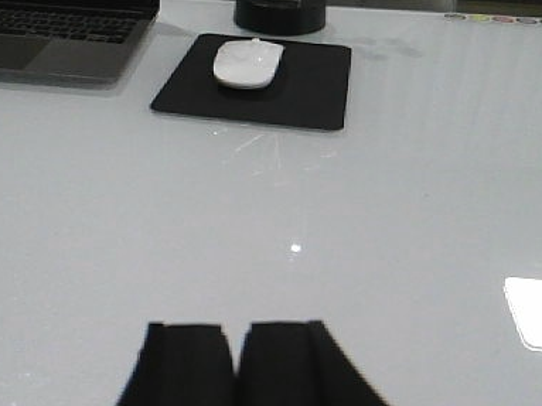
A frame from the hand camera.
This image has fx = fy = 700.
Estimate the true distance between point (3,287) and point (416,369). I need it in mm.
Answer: 221mm.
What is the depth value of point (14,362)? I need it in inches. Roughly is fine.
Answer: 13in.
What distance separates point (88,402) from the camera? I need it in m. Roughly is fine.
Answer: 0.31m.
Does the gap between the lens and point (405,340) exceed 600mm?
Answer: No.
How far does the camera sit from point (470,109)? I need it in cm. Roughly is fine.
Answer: 63cm.
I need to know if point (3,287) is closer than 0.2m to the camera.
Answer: No.
